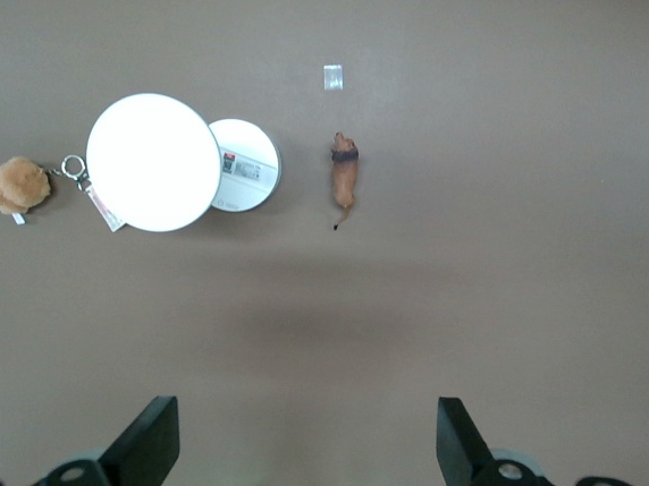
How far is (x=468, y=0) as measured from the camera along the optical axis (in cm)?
55.3

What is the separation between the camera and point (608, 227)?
60.4 cm

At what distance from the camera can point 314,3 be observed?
558 millimetres

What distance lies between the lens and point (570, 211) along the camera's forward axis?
0.601 metres

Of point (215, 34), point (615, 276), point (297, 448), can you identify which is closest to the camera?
point (215, 34)

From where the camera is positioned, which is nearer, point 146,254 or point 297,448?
point 146,254

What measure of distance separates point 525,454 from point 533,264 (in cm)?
30.6

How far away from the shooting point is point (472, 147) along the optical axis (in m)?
0.588

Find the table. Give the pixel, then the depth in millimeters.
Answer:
[308,442], 679 millimeters

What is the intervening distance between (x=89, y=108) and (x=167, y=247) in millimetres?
211

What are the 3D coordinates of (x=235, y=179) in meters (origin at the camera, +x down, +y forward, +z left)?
(-0.083, 0.576, 0.116)

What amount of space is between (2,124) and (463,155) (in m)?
0.621

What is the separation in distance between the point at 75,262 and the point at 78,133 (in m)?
0.180

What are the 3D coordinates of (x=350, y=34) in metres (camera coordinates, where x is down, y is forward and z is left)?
(-0.270, 0.564, -0.033)

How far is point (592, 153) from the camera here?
23.06 inches

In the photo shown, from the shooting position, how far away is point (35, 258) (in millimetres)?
631

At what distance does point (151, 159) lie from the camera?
0.380 m

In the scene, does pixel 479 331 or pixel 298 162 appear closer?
pixel 298 162
